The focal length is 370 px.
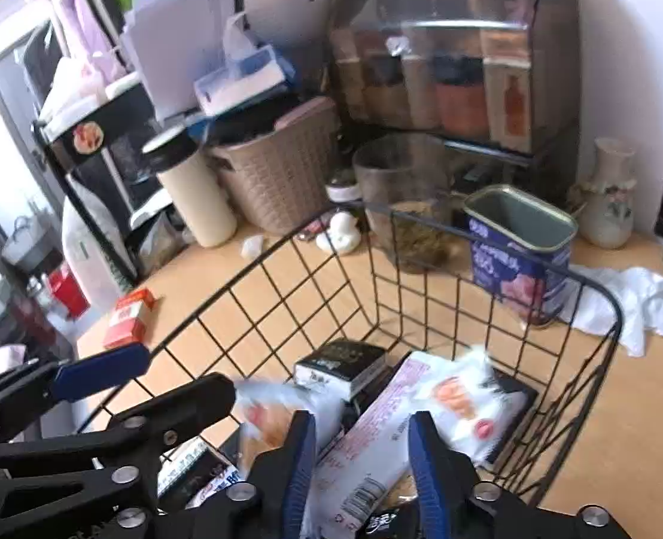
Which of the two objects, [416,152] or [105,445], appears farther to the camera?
[416,152]

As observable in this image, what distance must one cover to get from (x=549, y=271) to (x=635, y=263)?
0.169m

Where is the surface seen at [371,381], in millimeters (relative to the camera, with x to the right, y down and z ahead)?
(28, 79, 251)

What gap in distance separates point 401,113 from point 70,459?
379mm

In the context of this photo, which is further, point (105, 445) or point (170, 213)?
point (170, 213)

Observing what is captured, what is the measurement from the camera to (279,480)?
80 mm

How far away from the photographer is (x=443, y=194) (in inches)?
12.29

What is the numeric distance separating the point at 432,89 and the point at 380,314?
21.8 centimetres

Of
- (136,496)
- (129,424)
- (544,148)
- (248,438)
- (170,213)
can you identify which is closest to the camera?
(136,496)

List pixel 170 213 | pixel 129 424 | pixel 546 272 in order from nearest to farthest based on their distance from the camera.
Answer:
pixel 129 424, pixel 546 272, pixel 170 213

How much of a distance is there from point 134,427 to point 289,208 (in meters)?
0.379

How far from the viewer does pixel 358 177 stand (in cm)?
31.3

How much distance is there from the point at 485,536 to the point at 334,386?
18.6cm

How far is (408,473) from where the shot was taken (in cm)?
18.5

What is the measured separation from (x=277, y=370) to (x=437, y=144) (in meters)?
0.249

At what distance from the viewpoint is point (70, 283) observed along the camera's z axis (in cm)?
190.0

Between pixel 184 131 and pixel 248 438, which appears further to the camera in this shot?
pixel 184 131

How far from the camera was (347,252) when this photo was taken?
0.415 m

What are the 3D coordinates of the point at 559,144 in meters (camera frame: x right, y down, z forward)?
(0.217, -0.132, 0.299)

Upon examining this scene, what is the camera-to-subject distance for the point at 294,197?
44.5cm

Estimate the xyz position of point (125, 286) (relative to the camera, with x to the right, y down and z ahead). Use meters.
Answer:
(-0.336, 0.017, 0.539)

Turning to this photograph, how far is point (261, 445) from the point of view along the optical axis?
6.53 inches

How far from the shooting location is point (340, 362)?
0.829 feet
